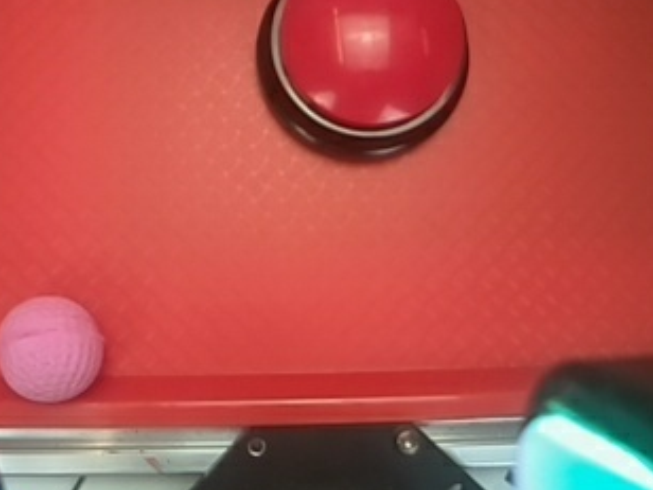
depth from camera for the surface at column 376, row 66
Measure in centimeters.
28.1 cm
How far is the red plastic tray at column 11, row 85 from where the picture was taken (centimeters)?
29.6 cm
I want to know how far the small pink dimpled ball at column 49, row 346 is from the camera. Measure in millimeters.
255 mm
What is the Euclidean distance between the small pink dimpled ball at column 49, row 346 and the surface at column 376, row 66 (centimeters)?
16.7 cm
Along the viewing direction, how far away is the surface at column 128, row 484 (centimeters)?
29.3 cm
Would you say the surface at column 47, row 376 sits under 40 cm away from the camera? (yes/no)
yes
